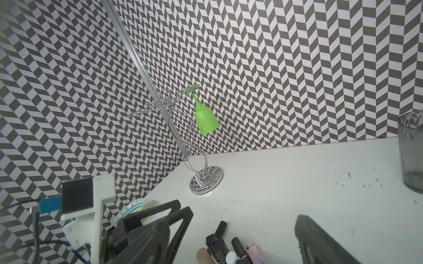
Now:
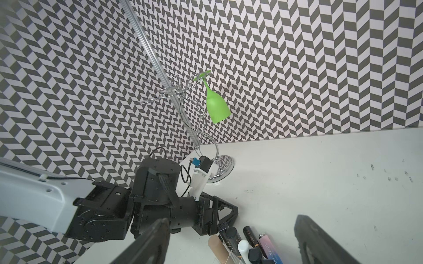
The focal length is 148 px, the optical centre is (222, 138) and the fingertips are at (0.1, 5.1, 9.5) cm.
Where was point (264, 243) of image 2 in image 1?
[251, 253]
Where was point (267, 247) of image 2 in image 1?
[255, 257]
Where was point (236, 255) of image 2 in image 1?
out of view
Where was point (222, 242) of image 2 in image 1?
[210, 255]
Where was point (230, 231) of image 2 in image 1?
[218, 243]
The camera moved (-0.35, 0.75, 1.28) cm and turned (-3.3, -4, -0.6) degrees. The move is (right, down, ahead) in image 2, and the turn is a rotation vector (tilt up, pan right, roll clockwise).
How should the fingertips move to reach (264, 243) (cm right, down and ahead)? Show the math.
In image 1: (251, 253)
Lens distortion: small
Without the rotation = (251, 253) rotated by (3.3, 4, 0.6) degrees = (259, 242)
Shift in x = 259 − 264 = -5 px, too small to triangulate
Depth ≈ 30.0 cm
Right of the camera ≈ 8.2 cm
Down from the camera ≈ 19.9 cm
Offset = (right, down, depth) − fingertips = (8.2, 19.9, 30.0) − (0.1, 5.1, 9.5) = (8.1, 14.8, 20.5) cm
Between the fingers? no
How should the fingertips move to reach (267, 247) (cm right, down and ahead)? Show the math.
In image 1: (255, 257)
Lens distortion: small
Without the rotation = (255, 257) rotated by (3.3, 4, 0.6) degrees = (263, 246)
Shift in x = 263 − 267 = -4 px, too small to triangulate
Depth ≈ 29.2 cm
Right of the camera ≈ 8.7 cm
Down from the camera ≈ 20.2 cm
Offset = (right, down, depth) − fingertips = (8.7, 20.2, 29.2) − (0.1, 5.1, 9.5) = (8.6, 15.1, 19.7) cm
Between the fingers? no
